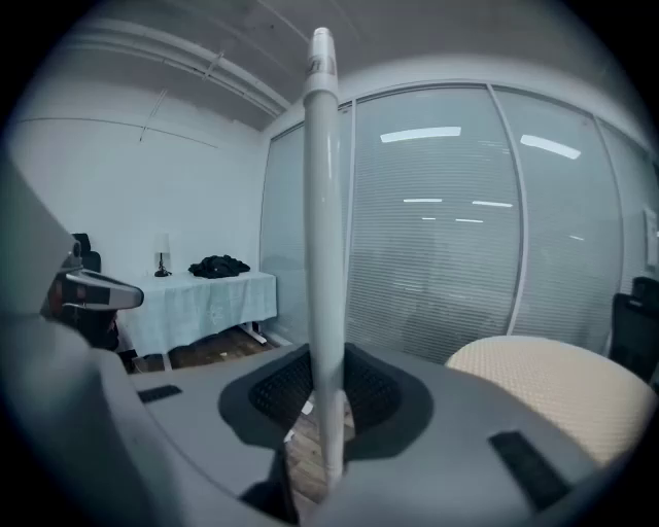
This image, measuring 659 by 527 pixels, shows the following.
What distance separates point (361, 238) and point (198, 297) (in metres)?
1.24

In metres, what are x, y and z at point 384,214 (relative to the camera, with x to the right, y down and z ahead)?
(0.344, -0.332, 0.940)

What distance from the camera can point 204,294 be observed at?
944 millimetres

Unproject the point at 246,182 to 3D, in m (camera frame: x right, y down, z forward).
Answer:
(-0.962, -0.953, 1.517)

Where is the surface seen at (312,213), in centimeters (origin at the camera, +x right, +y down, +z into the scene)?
(-0.9, -2.6, 7.5)

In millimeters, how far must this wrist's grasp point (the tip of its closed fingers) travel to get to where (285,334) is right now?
1659

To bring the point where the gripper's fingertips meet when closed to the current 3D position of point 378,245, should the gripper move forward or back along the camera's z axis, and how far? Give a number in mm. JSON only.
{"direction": "forward", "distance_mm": 872}

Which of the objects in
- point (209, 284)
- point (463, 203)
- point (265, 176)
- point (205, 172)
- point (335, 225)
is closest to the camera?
point (335, 225)

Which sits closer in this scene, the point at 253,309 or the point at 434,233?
the point at 434,233

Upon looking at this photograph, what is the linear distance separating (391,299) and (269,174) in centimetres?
175.4

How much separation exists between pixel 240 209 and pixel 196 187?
517mm

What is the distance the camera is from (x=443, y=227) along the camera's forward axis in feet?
2.50

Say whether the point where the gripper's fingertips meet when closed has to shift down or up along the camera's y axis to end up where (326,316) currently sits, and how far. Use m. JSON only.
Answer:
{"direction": "up", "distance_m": 0.027}

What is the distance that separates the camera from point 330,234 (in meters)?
0.07

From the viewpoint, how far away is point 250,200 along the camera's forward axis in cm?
158.7

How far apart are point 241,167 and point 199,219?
2.465 feet

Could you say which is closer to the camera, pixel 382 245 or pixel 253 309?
pixel 382 245

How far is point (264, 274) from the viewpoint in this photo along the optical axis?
5.051 feet

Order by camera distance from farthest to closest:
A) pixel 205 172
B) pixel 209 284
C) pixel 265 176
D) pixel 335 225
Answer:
pixel 265 176 > pixel 205 172 > pixel 209 284 > pixel 335 225

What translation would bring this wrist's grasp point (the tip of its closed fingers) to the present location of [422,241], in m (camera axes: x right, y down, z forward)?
(0.546, -0.200, 0.724)

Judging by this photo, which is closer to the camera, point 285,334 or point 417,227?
point 417,227

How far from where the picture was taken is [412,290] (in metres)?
0.88

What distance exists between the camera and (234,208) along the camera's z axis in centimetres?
147.4

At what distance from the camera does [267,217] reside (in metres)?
1.57

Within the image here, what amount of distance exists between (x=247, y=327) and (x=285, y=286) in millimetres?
744

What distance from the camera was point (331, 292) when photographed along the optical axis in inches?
2.98

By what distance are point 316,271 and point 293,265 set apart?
1.36 meters
